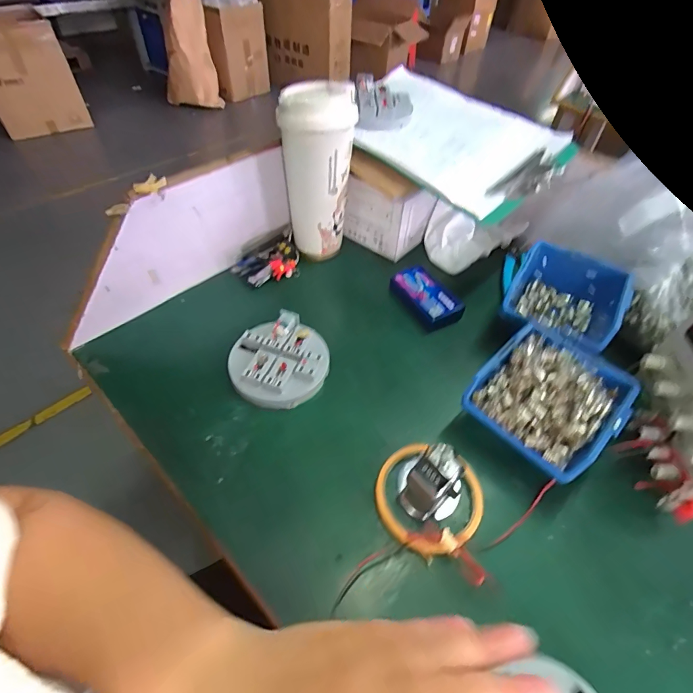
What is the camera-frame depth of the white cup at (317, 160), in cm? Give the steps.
Edges: (311, 81), (335, 254)
Actual size across the line of sight ~ 21.6 cm
Size in pixels = sqrt((335 - 311)**2 + (254 - 81)**2) = 175 px
Focal length ~ 400 px
Depth = focal length * actual size / size in pixels = 400 * 21.6 / 175 = 49.4 cm
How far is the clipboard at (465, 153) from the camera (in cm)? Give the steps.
Edges: (376, 82), (571, 161)
Actual size across the line of sight ~ 27.2 cm
Size in pixels = sqrt((571 - 376)**2 + (161 - 82)**2) = 210 px
Depth = focal length * actual size / size in pixels = 400 * 27.2 / 210 = 51.8 cm
